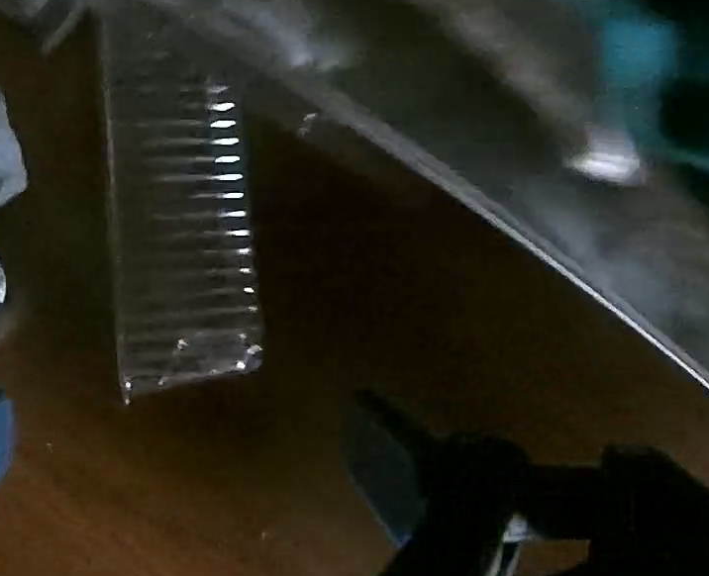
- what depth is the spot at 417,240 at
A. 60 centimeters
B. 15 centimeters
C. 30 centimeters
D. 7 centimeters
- C. 30 centimeters
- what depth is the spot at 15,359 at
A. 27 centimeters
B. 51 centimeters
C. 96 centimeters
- A. 27 centimeters
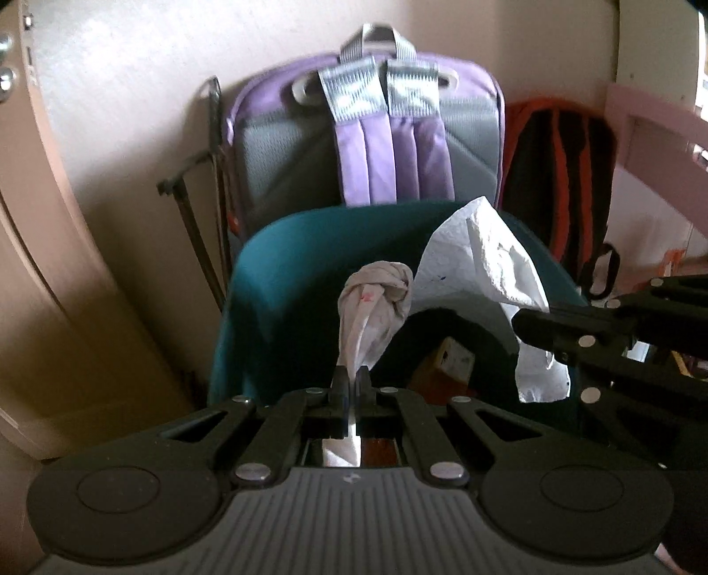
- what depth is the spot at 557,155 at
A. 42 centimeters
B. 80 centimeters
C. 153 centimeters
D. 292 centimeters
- A. 42 centimeters
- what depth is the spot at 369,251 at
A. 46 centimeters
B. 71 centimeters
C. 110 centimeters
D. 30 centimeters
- D. 30 centimeters
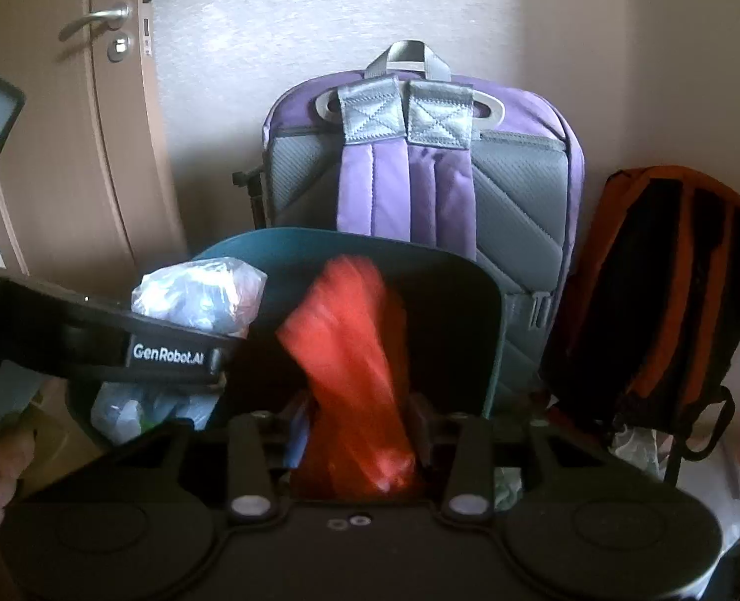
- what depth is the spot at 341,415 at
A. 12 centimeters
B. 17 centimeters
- A. 12 centimeters
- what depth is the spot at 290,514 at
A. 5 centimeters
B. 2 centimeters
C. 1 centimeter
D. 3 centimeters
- A. 5 centimeters
